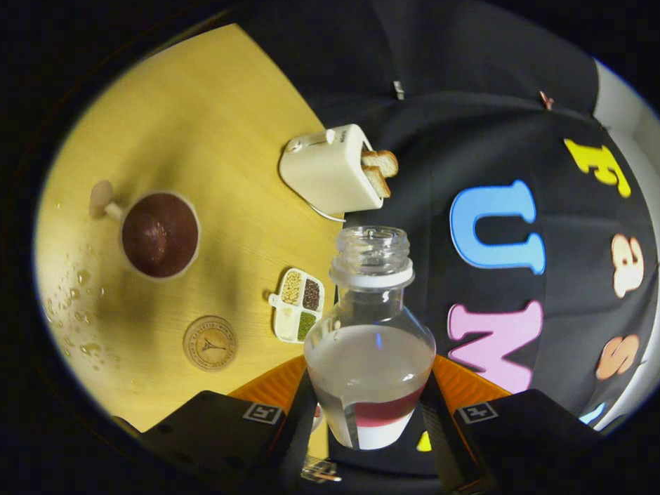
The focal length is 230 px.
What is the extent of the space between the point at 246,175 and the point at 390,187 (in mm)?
506

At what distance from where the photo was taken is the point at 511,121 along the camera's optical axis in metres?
0.591

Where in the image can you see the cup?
[159, 234]

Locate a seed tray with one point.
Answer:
[298, 304]

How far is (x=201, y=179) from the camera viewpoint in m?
0.287

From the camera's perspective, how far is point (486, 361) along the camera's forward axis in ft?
1.430

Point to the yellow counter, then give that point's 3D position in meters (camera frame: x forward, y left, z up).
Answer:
(213, 123), at (0.298, 0.212, 0.240)

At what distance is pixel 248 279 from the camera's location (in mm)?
346

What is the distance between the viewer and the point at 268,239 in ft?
1.356

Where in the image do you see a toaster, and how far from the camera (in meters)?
(332, 168), 0.391 meters

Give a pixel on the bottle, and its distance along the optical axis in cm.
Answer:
[371, 333], 8.8 cm

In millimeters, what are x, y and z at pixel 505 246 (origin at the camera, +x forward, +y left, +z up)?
(510, -486, 11)

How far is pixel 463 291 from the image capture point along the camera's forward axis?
531mm

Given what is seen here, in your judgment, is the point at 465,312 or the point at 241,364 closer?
the point at 241,364

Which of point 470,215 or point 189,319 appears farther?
point 470,215

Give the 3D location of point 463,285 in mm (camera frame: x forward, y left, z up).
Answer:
(537, -355, -117)

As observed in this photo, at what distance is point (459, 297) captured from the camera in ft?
1.743

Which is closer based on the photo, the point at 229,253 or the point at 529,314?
the point at 229,253

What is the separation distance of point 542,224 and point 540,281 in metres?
0.207

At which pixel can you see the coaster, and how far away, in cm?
[210,342], 24.9 cm

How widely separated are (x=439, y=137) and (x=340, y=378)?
3.054 feet

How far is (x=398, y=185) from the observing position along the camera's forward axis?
718 mm
